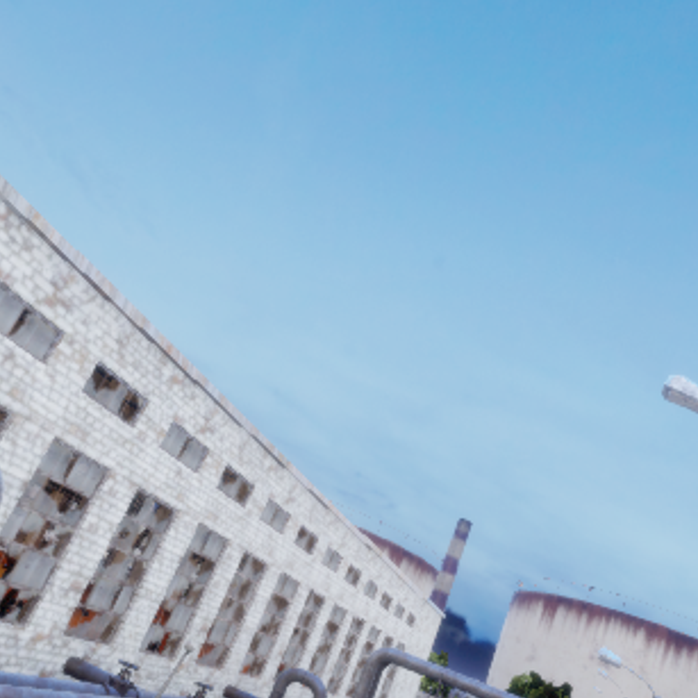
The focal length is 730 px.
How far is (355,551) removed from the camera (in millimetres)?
45072

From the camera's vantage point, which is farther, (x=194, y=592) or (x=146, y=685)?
(x=194, y=592)

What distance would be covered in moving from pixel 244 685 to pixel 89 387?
16281 millimetres

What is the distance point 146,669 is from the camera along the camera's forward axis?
90.6 feet

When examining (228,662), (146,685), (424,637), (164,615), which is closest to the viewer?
(146,685)

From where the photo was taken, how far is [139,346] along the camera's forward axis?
77.7 feet

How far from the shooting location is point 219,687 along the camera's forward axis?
3301cm

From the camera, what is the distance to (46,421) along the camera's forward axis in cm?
2092

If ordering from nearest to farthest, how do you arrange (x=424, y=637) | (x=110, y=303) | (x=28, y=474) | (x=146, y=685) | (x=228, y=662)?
(x=28, y=474), (x=110, y=303), (x=146, y=685), (x=228, y=662), (x=424, y=637)

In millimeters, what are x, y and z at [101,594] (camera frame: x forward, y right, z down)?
(46303, -15474, 15762)

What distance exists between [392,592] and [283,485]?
23812mm

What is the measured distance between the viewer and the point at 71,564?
2293 cm

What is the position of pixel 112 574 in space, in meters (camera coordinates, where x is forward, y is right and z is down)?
(52.82, -16.83, 16.50)

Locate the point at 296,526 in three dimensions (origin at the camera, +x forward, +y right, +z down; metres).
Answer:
(36.67, -2.54, 9.19)

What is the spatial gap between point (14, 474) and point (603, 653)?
20742mm

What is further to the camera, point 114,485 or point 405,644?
point 405,644

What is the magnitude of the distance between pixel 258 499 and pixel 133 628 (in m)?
7.98

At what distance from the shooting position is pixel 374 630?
178 ft

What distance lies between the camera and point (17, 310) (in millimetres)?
28828

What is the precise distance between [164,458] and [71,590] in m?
5.18

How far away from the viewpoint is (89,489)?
80.1 feet

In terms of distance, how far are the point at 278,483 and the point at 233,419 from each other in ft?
19.5
